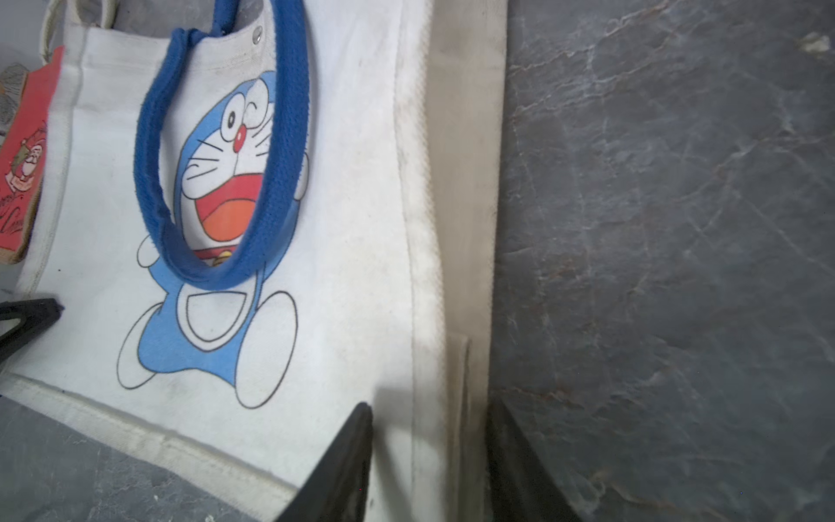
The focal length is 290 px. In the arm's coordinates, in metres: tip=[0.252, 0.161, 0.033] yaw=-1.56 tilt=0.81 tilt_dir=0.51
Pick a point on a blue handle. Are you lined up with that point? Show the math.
Blue handle: pixel (259, 243)
Spot straight below the gripper: (426, 421)
Gap right in the picture ≈ -0.072 m
Gap up in the picture ≈ 0.060 m
Picture right, in the arm's axes = (cos(yaw), sin(yaw)) = (cos(-1.56), sin(-1.56)) = (0.011, -1.000)
Picture up, in the arm's axes = (-sin(yaw), cos(yaw)) = (1.000, 0.011)
Move = gap right × picture right + gap up × picture up = -0.072 × (0.011, -1.000) + 0.060 × (1.000, 0.011) = (0.059, 0.073) m
Target = tip + move = (0.252, 0.161) + (0.059, 0.073) = (0.311, 0.234) m
Length of the move = √(0.059² + 0.073²) = 0.094 m
Lined up (within 0.02 m)? 0.094 ≥ 0.02, so no
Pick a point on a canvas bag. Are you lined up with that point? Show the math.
Canvas bag: pixel (349, 334)
Spot straight below the gripper: (426, 421)
Gap right in the picture ≈ -0.030 m
Gap up in the picture ≈ 0.025 m
Picture right, in the arm's axes = (cos(yaw), sin(yaw)) = (cos(-1.56), sin(-1.56)) = (0.011, -1.000)
Picture up, in the arm's axes = (-sin(yaw), cos(yaw)) = (1.000, 0.011)
Move = gap right × picture right + gap up × picture up = -0.030 × (0.011, -1.000) + 0.025 × (1.000, 0.011) = (0.025, 0.030) m
Target = tip + move = (0.252, 0.161) + (0.025, 0.030) = (0.277, 0.191) m
Length of the move = √(0.025² + 0.030²) = 0.039 m
Lined up (within 0.02 m)? 0.039 ≥ 0.02, so no
